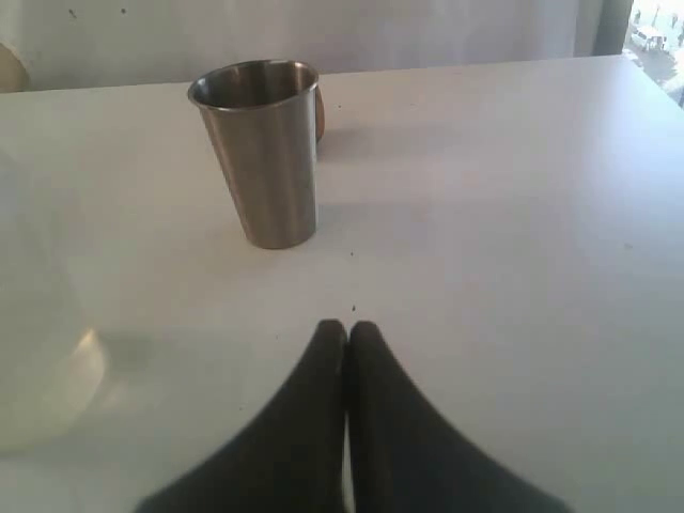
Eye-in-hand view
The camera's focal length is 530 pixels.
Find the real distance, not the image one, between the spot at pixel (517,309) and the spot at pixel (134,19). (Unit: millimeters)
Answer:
648mm
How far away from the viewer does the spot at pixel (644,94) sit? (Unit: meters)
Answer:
0.577m
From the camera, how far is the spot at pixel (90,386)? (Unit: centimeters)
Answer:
31.5cm
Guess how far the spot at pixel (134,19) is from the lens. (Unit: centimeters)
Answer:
72.3cm
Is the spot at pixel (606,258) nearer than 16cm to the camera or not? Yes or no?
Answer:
No
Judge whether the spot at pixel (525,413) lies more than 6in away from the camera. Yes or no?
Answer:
Yes
